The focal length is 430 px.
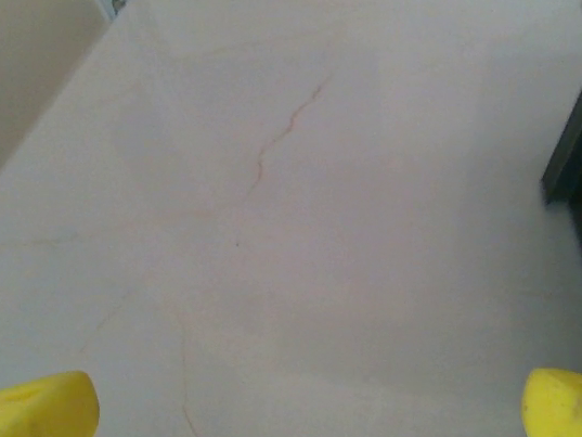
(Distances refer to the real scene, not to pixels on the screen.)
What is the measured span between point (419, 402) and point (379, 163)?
12.1 cm

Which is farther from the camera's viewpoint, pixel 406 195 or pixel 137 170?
pixel 137 170

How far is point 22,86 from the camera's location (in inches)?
14.83

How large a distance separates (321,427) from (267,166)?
14.0cm

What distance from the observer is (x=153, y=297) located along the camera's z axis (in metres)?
0.205

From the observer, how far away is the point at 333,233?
205 mm

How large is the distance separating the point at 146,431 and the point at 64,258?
0.364ft

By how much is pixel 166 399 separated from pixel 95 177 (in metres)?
0.154

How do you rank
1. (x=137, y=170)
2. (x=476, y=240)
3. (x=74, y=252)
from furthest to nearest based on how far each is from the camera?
(x=137, y=170) → (x=74, y=252) → (x=476, y=240)

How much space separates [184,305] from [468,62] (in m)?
0.217

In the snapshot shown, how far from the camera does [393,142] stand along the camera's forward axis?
9.16 inches

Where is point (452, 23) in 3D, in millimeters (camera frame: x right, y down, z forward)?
(109, -131, 286)

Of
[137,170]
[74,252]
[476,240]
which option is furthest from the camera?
[137,170]

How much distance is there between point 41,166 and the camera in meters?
0.286

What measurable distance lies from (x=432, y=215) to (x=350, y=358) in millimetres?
79

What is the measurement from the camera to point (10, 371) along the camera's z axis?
19.7 centimetres

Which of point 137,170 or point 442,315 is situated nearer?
point 442,315

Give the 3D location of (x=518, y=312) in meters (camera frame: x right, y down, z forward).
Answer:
(0.090, 0.037, 0.165)

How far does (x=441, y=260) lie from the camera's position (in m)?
0.185

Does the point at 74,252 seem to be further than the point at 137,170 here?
No

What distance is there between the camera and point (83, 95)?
1.070 ft

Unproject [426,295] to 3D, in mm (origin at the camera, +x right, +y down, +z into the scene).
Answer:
(57, 32, 177)

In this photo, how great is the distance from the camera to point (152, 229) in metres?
0.232
